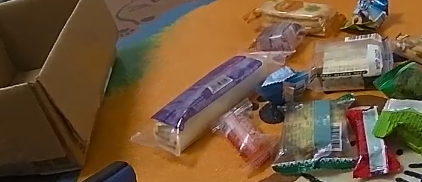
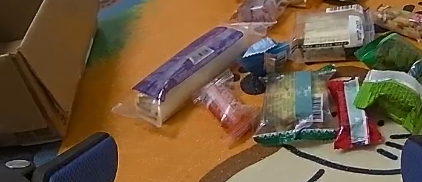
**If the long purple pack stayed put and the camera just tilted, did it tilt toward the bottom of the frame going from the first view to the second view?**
yes

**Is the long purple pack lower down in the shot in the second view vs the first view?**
no

